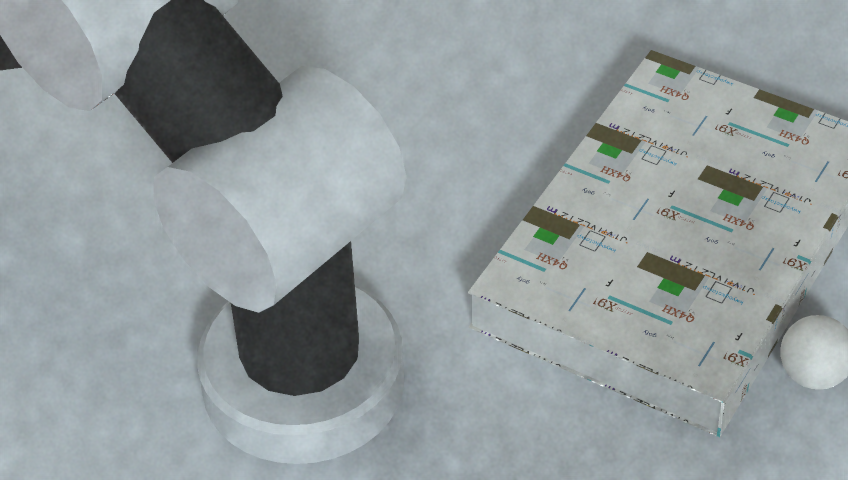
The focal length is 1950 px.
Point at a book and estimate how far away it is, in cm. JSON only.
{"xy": [674, 242], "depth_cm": 116.9}
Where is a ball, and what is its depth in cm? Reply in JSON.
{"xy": [816, 352], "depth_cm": 110.4}
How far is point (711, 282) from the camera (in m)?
1.15
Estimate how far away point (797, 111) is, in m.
1.24
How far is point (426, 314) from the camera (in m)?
1.18
